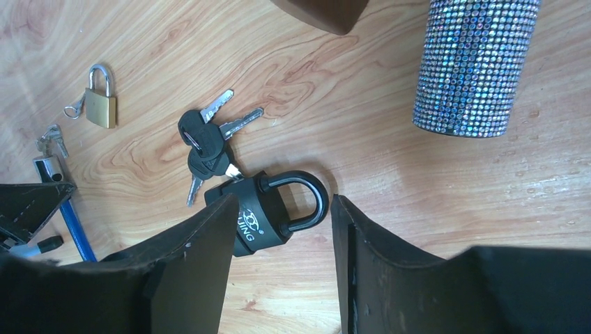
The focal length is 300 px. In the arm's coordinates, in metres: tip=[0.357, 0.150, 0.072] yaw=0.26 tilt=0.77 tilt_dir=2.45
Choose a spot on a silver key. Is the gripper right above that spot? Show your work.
Silver key: pixel (208, 113)
Spot straight below the gripper: (327, 171)
Error right in the picture ≈ -0.098 m
Error up in the picture ≈ 0.034 m
Picture right, in the arm's axes = (cos(yaw), sin(yaw)) = (cos(0.26), sin(0.26)) = (0.966, 0.257)
Picture up, in the arm's axes = (-sin(yaw), cos(yaw)) = (-0.257, 0.966)
Move = error right · picture right + error up · picture up = -0.098 · (0.966, 0.257) + 0.034 · (-0.257, 0.966) = (-0.103, 0.008) m
New position = tip + move = (0.357, 0.150) + (-0.103, 0.008) = (0.254, 0.158) m
Length of the move = √((-0.103)² + 0.008²) = 0.103 m
Lined up (within 0.02 m)? 0.103 ≥ 0.02, so no
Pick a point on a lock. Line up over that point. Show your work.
Lock: pixel (265, 229)
Spot straight below the gripper: (327, 171)
Error right in the picture ≈ -0.033 m
Error up in the picture ≈ -0.039 m
Picture right, in the arm's axes = (cos(yaw), sin(yaw)) = (cos(0.26), sin(0.26)) = (0.966, 0.257)
Picture up, in the arm's axes = (-sin(yaw), cos(yaw)) = (-0.257, 0.966)
Move = error right · picture right + error up · picture up = -0.033 · (0.966, 0.257) + (-0.039) · (-0.257, 0.966) = (-0.022, -0.046) m
New position = tip + move = (0.357, 0.150) + (-0.022, -0.046) = (0.335, 0.104) m
Length of the move = √((-0.022)² + (-0.046)²) = 0.051 m
Lined up before the move (within 0.02 m)? 0.051 ≥ 0.02, so no
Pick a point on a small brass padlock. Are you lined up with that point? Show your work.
Small brass padlock: pixel (101, 104)
Spot straight below the gripper: (327, 171)
Error right in the picture ≈ -0.227 m
Error up in the picture ≈ 0.040 m
Picture right, in the arm's axes = (cos(yaw), sin(yaw)) = (cos(0.26), sin(0.26)) = (0.966, 0.257)
Picture up, in the arm's axes = (-sin(yaw), cos(yaw)) = (-0.257, 0.966)
Move = error right · picture right + error up · picture up = -0.227 · (0.966, 0.257) + 0.040 · (-0.257, 0.966) = (-0.230, -0.020) m
New position = tip + move = (0.357, 0.150) + (-0.230, -0.020) = (0.127, 0.130) m
Length of the move = √((-0.230)² + (-0.020)²) = 0.231 m
Lined up (within 0.02 m)? 0.231 ≥ 0.02, so no
